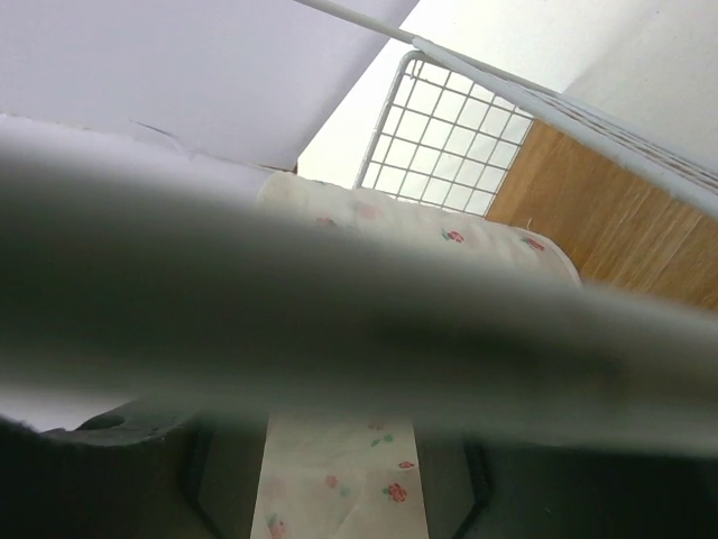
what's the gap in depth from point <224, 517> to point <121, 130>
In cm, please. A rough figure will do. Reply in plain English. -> Estimated 47 centimetres.
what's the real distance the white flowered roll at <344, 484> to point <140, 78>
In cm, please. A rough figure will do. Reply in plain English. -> That's roughly 45 centimetres.
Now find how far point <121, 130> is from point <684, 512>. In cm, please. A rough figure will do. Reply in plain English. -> About 62 centimetres, straight-line.
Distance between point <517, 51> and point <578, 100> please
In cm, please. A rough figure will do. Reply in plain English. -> 6 centimetres or so.
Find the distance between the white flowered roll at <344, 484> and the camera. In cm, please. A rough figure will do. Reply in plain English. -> Close to 21 centimetres.
